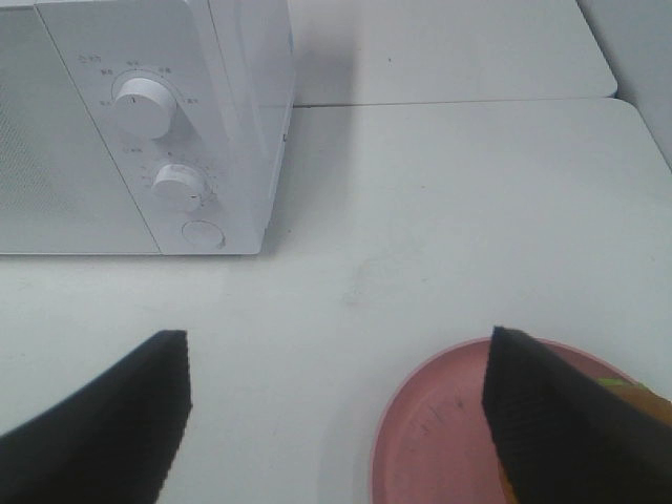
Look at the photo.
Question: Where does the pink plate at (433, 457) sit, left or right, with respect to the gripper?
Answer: Right

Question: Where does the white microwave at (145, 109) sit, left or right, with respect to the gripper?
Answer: Left

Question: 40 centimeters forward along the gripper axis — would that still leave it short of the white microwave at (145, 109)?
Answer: No

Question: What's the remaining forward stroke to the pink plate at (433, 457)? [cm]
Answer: 18.1 centimeters

